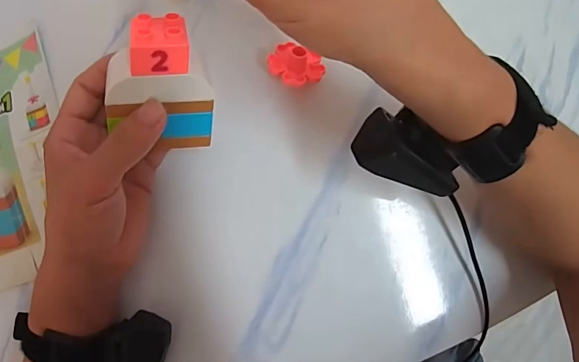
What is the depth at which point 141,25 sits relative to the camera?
223mm

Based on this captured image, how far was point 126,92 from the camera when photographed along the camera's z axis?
236 millimetres

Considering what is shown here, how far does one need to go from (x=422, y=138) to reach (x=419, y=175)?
23mm

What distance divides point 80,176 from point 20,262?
13.7cm

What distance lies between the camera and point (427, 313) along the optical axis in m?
0.32

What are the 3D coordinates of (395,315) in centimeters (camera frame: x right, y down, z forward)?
(7.9, 10.0, 31.9)

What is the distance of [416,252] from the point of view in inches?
12.75

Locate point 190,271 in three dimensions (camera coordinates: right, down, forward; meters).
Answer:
(-0.069, 0.064, 0.308)

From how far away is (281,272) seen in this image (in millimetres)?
315

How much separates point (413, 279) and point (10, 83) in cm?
35.3

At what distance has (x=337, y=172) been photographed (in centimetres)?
32.4

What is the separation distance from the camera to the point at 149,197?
306 millimetres

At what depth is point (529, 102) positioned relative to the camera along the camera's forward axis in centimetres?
19.3

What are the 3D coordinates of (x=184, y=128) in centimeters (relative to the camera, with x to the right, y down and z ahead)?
(-6.3, -3.2, 26.7)

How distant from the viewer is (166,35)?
222 millimetres

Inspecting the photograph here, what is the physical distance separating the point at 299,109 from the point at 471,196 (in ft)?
0.48
